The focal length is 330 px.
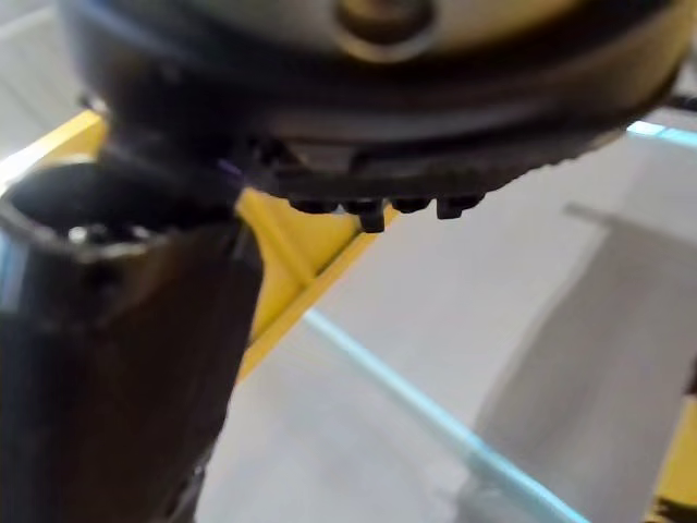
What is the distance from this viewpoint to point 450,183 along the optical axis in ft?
0.210

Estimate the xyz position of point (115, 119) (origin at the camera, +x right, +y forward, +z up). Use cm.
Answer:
(-3.7, 5.1, 2.3)

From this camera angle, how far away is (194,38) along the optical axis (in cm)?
4.2

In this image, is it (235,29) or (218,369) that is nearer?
(235,29)

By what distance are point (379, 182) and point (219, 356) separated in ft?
0.146

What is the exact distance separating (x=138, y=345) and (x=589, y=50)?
0.251 feet

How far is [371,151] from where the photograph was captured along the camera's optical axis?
0.055 m

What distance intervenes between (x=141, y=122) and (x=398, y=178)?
43 mm

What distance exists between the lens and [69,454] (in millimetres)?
45

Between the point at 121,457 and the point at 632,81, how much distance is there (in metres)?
0.100

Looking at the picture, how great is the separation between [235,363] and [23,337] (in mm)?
33

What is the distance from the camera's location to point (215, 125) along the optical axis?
50 millimetres

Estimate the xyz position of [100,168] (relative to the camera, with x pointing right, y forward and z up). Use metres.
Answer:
(-0.038, 0.048, 0.015)

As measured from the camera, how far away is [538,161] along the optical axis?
0.059 meters

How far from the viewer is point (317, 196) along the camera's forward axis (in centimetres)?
6.6

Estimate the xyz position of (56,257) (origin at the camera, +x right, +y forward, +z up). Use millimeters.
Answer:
(-37, 40, 1)

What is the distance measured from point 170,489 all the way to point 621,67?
0.336ft

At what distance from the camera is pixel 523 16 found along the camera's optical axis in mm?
43

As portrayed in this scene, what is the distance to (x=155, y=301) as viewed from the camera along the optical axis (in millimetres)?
49
